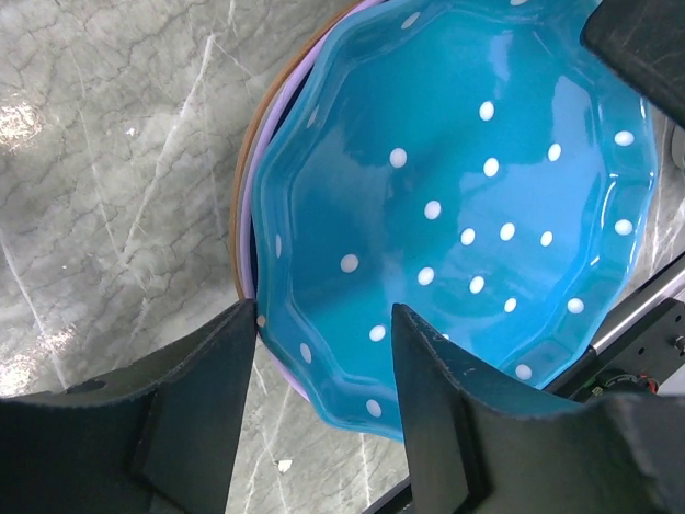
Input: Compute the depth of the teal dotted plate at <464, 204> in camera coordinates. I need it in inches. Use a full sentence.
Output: From the viewpoint of this photo, the teal dotted plate at <464, 204> is 7 inches away.
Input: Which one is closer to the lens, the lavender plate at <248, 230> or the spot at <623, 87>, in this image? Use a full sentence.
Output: The lavender plate at <248, 230> and the spot at <623, 87> differ in depth, and the closer of them is the lavender plate at <248, 230>.
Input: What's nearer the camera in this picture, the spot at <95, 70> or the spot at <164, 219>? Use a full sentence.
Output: Of the spot at <95, 70> and the spot at <164, 219>, the shallower in depth is the spot at <95, 70>.
